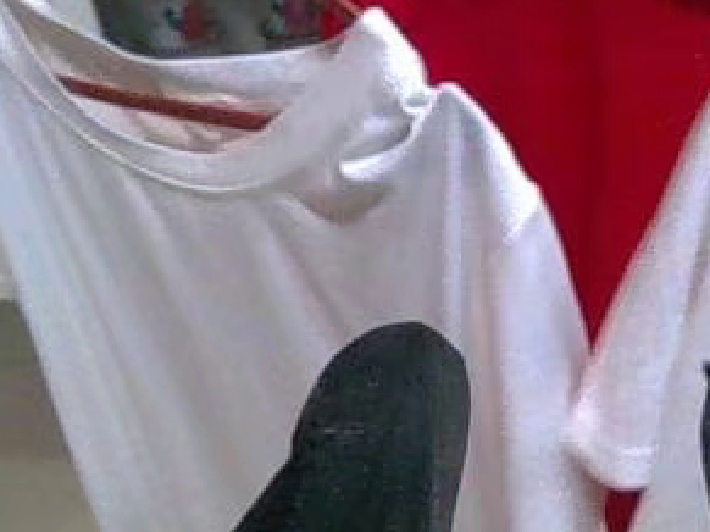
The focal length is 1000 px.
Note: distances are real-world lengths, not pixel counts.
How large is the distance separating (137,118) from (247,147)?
60 millimetres

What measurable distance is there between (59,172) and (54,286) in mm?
71

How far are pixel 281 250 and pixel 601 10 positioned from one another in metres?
0.174

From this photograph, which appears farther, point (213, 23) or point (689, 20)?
point (213, 23)

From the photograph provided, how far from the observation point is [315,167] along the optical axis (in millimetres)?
361

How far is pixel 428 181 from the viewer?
1.111 ft

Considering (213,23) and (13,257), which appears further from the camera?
(213,23)

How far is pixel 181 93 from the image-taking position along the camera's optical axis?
396mm

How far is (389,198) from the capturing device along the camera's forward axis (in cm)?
35.3

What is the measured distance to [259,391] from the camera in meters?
0.478

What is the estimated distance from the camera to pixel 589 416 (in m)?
0.360

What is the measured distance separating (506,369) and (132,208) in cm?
18.6

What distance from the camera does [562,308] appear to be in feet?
1.139

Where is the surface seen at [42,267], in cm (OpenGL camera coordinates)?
(-14.7, -0.2, -49.8)

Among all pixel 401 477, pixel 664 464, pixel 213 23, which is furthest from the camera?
pixel 213 23

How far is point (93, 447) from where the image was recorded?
569mm

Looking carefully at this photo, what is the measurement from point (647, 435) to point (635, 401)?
15mm

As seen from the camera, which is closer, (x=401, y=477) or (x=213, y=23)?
(x=401, y=477)

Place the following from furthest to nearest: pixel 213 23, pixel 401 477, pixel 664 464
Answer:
pixel 213 23, pixel 664 464, pixel 401 477

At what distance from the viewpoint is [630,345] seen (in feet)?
1.157

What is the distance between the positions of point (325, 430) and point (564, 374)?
29.3 cm

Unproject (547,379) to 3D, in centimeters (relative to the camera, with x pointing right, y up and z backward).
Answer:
(7.0, -4.2, -35.7)

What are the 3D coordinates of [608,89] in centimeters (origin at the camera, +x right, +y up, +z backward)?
(11.4, 8.0, -44.0)
